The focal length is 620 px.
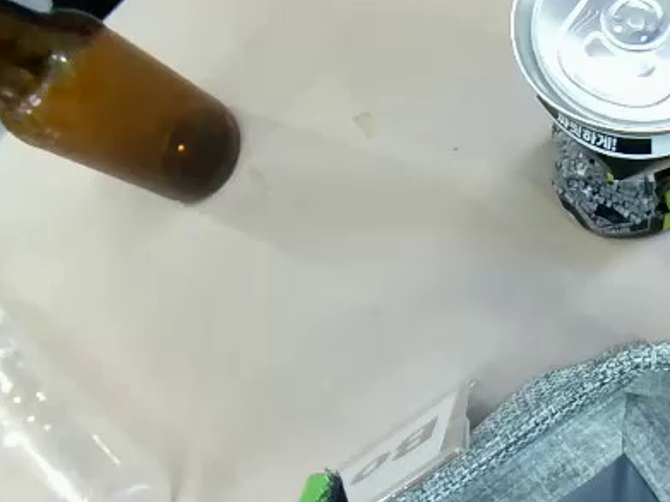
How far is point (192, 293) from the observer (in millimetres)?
297

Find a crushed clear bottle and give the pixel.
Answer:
[29,441]

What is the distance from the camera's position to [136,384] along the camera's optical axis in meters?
0.302

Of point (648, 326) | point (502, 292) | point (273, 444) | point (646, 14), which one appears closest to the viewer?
point (646, 14)

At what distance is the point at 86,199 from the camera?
1.106 feet

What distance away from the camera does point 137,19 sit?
0.350 metres

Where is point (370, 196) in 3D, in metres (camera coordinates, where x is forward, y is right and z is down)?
(0.270, 0.015, -0.024)

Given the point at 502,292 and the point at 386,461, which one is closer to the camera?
the point at 386,461

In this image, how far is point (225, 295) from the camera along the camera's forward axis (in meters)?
0.289

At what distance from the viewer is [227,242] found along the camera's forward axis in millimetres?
294

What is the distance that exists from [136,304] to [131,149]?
0.096m

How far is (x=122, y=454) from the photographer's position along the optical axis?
0.967 feet

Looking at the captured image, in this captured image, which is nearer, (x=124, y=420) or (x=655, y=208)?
(x=655, y=208)

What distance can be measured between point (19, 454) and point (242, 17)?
279mm

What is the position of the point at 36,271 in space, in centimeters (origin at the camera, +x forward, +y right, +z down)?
(34.5, -17.9, 0.9)

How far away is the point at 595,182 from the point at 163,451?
0.232 meters

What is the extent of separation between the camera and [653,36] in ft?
0.370

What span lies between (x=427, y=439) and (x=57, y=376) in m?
0.228
